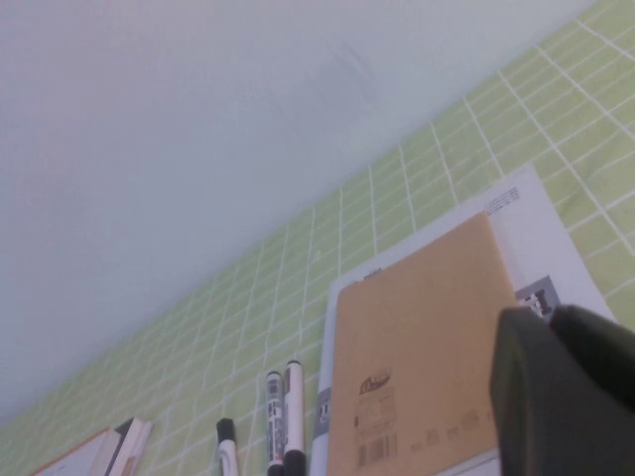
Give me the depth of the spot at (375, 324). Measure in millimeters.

Depth: 452 millimeters.

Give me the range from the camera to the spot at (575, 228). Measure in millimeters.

425 millimeters or so.

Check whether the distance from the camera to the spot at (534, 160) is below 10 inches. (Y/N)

N

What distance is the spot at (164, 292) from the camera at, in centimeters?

95.2 centimeters, roughly.

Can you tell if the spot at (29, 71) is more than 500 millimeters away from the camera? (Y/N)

Y

